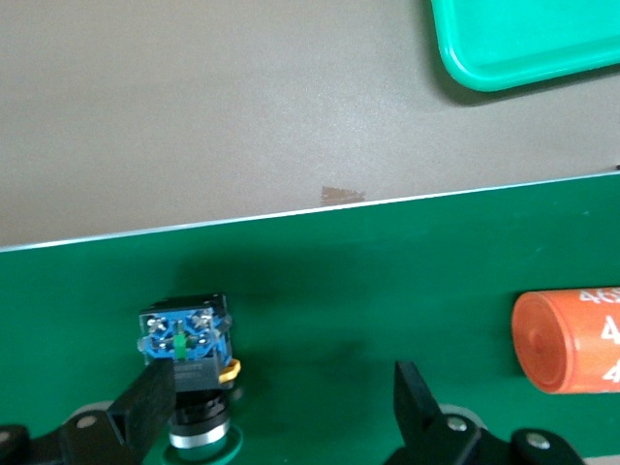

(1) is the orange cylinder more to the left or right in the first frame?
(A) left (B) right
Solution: B
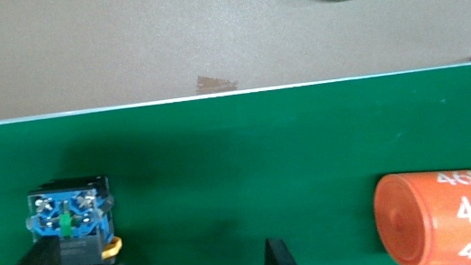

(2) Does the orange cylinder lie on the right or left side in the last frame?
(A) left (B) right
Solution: B
